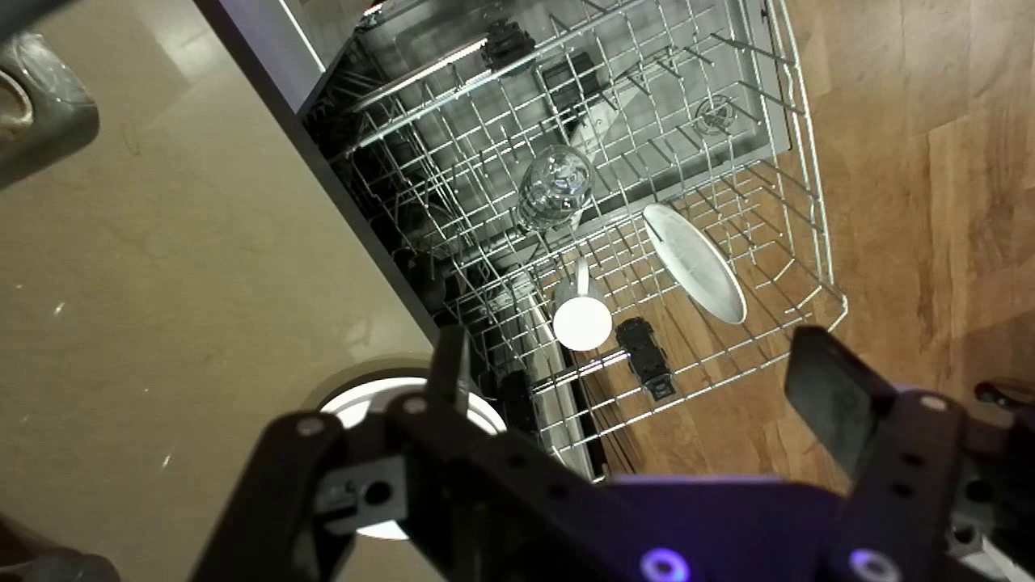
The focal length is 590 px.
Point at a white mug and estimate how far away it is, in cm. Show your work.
Position in the image: (580, 309)
Endpoints: (563, 281), (594, 349)
Size in pixels = sqrt((594 - 563)^2 + (349 - 281)^2) = 75 px
Real size: about 10.6 cm
Depth = focal length * real size / size in pixels = 590 * 10.6 / 75 = 83.4 cm
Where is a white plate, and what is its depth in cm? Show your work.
Position in the image: (691, 257)
Endpoints: (646, 206), (744, 319)
Size in pixels = sqrt((744 - 646)^2 + (319 - 206)^2) = 150 px
Real size: about 19.8 cm
Depth = focal length * real size / size in pixels = 590 * 19.8 / 150 = 77.9 cm
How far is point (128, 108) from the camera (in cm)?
40.9
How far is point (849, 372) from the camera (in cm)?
13.3
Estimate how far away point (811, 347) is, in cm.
14.8
